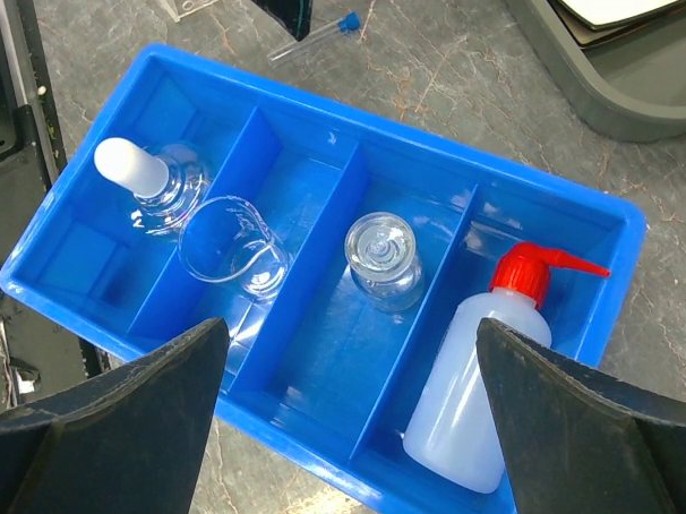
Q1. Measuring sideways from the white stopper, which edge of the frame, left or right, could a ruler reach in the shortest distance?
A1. Left

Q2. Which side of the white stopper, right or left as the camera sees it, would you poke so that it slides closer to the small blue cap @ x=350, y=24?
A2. Left

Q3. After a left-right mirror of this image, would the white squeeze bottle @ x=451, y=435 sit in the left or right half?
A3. Left

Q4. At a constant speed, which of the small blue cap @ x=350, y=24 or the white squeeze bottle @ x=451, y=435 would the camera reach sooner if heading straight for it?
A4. The white squeeze bottle

